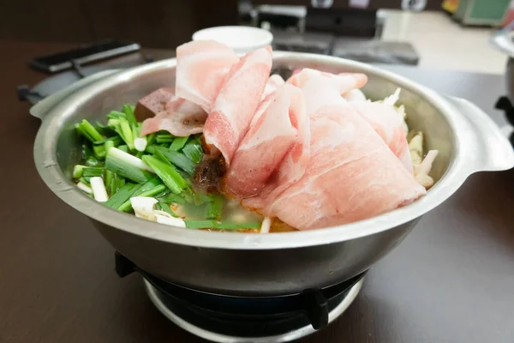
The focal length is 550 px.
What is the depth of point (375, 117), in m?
0.38
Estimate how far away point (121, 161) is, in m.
0.39
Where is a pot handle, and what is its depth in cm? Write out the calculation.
Pixel: (66, 93)
Opposite edges: (30, 113), (118, 69)
Size in pixels = sqrt((118 - 30)^2 + (113 - 69)^2) = 98 px
True size: about 7.3 cm
Distance from the camera = focal length * true size / size in pixels = 550 * 7.3 / 98 = 41.0 cm
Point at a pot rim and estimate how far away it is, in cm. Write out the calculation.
Pixel: (249, 240)
Opposite edges: (40, 175), (472, 171)
Size in pixels = sqrt((472 - 40)^2 + (175 - 171)^2) = 432 px
True size: about 23.0 cm
Distance from the camera = focal length * true size / size in pixels = 550 * 23.0 / 432 = 29.3 cm
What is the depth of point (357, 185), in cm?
32.6
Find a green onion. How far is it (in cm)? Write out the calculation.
Pixel: (220, 225)
Opposite edges: (186, 224), (259, 226)
Size in pixels = sqrt((259 - 186)^2 + (226 - 224)^2) = 73 px
True size: about 4.6 cm
Distance from the camera = focal length * true size / size in pixels = 550 * 4.6 / 73 = 34.7 cm
